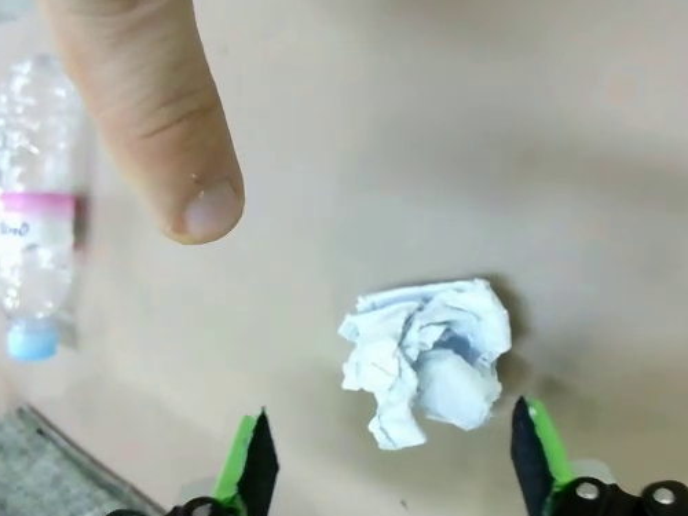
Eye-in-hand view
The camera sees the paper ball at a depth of 149 millimeters.
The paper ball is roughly 54 millimeters across.
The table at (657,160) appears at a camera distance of 137 millimeters.
